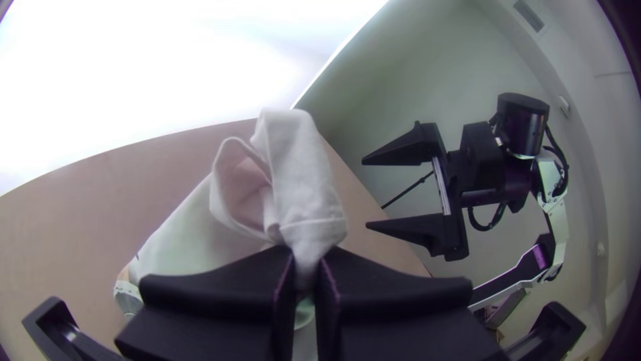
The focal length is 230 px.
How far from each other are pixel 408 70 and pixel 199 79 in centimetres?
146.0

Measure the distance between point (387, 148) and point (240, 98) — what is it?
0.684m

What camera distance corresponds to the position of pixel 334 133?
1924 millimetres

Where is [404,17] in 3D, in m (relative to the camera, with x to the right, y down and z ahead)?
(0.630, -1.046, 1.059)

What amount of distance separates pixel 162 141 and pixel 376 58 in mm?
1413

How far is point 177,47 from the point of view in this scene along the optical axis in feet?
1.393

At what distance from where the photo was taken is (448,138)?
1.378 meters

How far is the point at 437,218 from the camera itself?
0.635ft

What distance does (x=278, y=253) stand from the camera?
0.273 ft

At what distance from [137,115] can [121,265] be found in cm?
46.1

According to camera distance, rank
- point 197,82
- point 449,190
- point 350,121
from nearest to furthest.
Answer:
1. point 449,190
2. point 197,82
3. point 350,121

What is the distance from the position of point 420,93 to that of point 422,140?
1512mm

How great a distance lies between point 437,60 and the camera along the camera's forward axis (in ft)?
4.170

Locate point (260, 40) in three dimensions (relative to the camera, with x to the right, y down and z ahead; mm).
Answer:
(-132, -436, 590)

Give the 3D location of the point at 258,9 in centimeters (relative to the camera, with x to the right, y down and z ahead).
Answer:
(-12.1, -46.6, 47.5)

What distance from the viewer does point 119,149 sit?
11.70 inches

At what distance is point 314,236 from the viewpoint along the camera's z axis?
0.087 metres

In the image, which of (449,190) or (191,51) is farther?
(191,51)

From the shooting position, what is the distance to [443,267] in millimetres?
1567

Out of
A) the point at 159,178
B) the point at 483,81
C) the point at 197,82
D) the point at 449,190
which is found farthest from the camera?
the point at 483,81

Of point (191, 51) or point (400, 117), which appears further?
point (400, 117)

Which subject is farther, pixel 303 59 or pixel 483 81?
pixel 483 81

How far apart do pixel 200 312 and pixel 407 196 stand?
5.816ft
